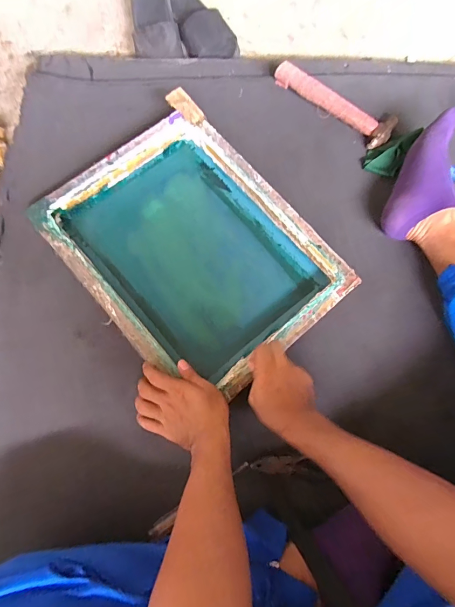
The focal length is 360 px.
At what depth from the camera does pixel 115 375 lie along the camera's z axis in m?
0.604

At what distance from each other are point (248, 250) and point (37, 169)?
0.418m

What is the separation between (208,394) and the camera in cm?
51.8

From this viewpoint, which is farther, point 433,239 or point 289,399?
point 433,239

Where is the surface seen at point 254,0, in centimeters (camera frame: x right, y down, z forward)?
(6.4, -72.7, 86.9)

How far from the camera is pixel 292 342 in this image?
0.587m

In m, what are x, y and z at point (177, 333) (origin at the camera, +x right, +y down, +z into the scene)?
(-0.084, 0.050, 0.607)

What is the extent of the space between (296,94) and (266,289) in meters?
0.415

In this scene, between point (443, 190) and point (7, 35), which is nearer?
point (443, 190)

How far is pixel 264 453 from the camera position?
0.559 metres

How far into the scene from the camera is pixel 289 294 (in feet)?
2.066

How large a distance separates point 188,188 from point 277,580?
617 mm

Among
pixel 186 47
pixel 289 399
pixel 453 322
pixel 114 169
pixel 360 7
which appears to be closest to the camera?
pixel 289 399

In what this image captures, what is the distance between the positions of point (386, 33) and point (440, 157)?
50.2cm

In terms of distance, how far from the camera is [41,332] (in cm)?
59.3

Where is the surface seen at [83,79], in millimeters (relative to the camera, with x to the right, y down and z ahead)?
(-292, -455, 737)

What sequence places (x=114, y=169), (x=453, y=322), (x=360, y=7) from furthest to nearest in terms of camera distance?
(x=360, y=7)
(x=114, y=169)
(x=453, y=322)

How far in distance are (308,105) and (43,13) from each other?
65.4 cm

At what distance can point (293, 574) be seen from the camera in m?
0.467

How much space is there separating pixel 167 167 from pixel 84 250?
0.713 feet

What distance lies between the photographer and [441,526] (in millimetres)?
346

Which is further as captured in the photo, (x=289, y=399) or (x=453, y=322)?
(x=453, y=322)

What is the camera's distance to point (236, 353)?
0.603 metres
